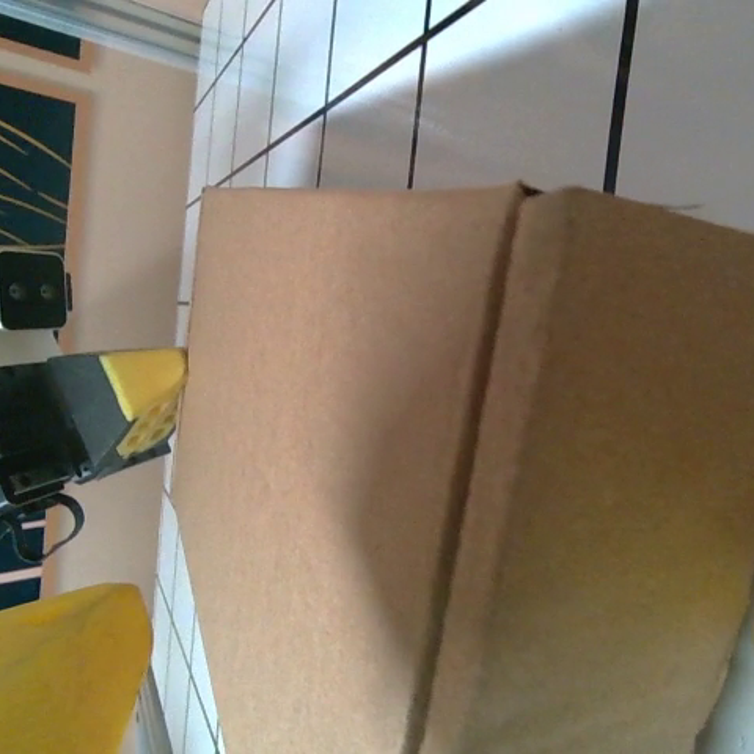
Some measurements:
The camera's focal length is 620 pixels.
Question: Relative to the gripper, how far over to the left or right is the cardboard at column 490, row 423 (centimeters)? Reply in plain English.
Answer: Estimate: 0.4 cm to the right.

